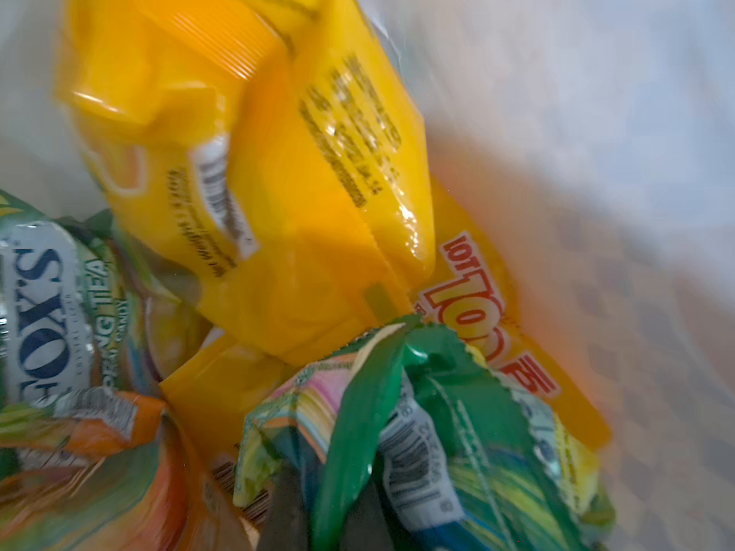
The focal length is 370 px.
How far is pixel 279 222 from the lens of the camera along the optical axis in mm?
101

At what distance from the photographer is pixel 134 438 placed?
0.13m

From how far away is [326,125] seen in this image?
9.3cm

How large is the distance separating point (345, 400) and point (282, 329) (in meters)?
0.06

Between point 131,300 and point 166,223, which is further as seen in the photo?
point 131,300

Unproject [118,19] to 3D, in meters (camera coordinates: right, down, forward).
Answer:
(-0.057, -0.055, 0.076)

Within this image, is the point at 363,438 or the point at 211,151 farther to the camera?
the point at 211,151

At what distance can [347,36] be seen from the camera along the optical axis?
0.09 metres

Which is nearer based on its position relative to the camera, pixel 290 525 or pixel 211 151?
pixel 290 525

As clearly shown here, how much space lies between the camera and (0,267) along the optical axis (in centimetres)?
13.9

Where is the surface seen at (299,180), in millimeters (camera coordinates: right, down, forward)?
(-19, -23, 96)

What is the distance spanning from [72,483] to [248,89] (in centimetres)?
13.8

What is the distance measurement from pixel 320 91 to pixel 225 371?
112 millimetres

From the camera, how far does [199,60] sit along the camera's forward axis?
0.08 metres

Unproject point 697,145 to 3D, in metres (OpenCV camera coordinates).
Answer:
(0.060, -0.023, 0.078)

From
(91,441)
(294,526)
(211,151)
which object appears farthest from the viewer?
(91,441)

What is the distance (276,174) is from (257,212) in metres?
0.01

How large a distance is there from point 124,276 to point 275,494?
0.424 ft

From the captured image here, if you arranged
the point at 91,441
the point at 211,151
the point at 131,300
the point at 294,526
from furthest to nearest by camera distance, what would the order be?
the point at 131,300, the point at 91,441, the point at 211,151, the point at 294,526

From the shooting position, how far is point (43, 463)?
126 mm

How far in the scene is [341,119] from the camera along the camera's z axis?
0.307 ft

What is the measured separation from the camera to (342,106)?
9.3cm
